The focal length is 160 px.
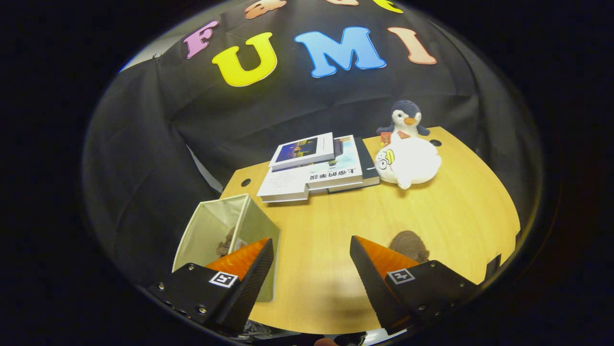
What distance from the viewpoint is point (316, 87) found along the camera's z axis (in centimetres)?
59.3

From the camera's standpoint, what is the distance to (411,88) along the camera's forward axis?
501 millimetres

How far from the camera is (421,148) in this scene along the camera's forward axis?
1.131 feet

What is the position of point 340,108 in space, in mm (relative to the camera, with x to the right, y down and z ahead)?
(133, -374, 654)

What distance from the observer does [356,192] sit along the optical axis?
17.52 inches

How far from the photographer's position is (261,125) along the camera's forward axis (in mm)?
736

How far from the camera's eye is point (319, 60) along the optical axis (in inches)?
19.29

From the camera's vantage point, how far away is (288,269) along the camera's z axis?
32.2 centimetres

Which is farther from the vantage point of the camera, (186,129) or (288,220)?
(186,129)

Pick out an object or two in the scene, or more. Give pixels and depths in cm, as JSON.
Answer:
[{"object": "penguin plush", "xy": [404, 120], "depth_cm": 38.6}, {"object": "storage box", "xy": [225, 230], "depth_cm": 41.6}, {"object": "white plush toy", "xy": [407, 163], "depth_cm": 35.1}, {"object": "table", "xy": [336, 230], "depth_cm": 37.4}]

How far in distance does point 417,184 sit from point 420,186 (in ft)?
0.05

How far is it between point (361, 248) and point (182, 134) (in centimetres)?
119.7

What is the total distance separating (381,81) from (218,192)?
1.32m

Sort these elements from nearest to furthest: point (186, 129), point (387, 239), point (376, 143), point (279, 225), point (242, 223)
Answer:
point (242, 223) → point (387, 239) → point (279, 225) → point (376, 143) → point (186, 129)

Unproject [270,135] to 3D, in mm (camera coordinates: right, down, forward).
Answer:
(-212, -258, 773)

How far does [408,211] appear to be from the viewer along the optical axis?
0.34 metres

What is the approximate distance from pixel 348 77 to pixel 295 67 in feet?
0.77

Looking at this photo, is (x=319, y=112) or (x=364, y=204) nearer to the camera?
(x=364, y=204)
